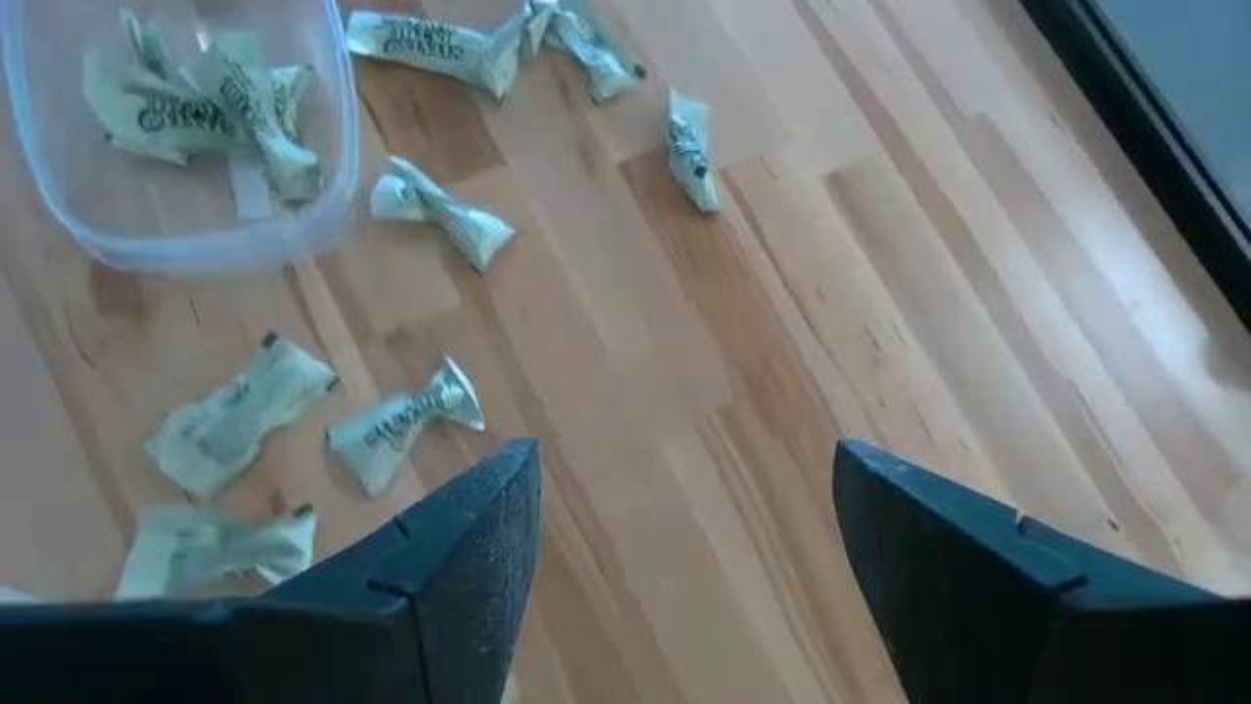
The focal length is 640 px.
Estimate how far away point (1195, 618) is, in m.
0.04
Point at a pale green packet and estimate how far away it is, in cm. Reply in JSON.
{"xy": [411, 198], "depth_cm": 25.5}
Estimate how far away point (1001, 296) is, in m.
0.31
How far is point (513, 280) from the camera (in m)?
0.26
